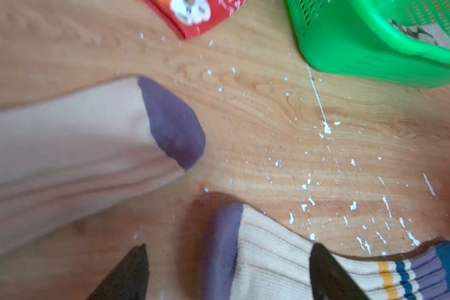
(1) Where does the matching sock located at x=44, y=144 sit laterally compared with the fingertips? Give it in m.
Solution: 0.106 m left
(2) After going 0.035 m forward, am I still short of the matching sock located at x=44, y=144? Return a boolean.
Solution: true
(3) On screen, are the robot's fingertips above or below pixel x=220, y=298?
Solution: above
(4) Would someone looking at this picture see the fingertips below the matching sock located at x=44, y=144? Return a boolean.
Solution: true
